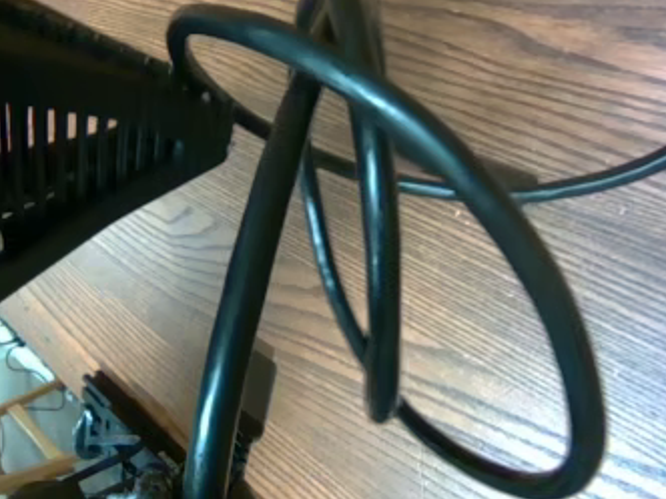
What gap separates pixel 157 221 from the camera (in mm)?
495

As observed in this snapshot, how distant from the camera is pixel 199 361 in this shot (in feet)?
1.604

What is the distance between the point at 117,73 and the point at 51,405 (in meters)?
2.706

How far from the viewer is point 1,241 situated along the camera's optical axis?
129 mm

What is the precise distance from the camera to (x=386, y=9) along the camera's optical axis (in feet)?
1.122

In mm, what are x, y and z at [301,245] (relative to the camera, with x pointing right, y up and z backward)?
(-20, 2, -404)

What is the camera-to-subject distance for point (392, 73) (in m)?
0.345

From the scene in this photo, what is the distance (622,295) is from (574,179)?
0.171ft

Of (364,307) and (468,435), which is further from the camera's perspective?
(364,307)

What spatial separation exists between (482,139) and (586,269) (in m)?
0.074

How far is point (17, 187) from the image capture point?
12.9 cm

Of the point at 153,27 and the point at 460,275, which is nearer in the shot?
the point at 460,275

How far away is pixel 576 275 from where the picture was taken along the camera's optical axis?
305 millimetres

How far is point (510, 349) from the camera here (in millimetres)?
330

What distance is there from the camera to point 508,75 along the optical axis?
0.310m

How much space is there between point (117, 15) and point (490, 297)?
1.153 feet

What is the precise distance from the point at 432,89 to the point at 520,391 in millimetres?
152

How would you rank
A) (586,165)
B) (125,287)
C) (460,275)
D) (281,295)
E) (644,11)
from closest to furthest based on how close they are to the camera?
1. (644,11)
2. (586,165)
3. (460,275)
4. (281,295)
5. (125,287)

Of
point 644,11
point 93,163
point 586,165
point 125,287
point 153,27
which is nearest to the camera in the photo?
point 93,163

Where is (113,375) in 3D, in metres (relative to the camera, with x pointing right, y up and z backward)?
(-0.205, -0.118, -0.579)

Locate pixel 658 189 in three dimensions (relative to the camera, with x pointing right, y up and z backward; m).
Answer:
(0.124, 0.023, -0.281)

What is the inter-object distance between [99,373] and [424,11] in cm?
43.8

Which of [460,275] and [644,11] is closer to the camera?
[644,11]
